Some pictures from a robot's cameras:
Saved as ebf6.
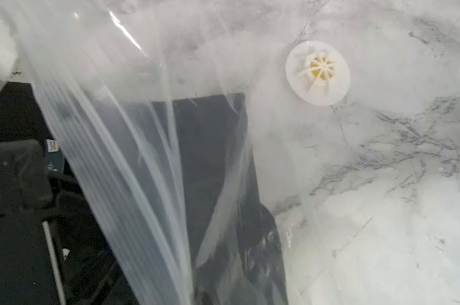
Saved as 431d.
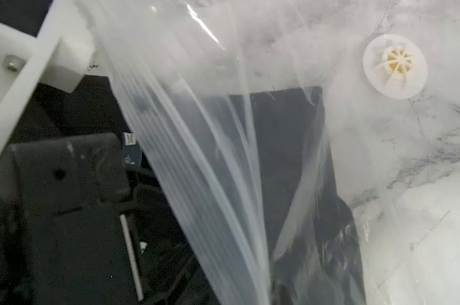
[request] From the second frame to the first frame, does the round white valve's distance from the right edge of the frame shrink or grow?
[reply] Grow
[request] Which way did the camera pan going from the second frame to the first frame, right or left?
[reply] Right
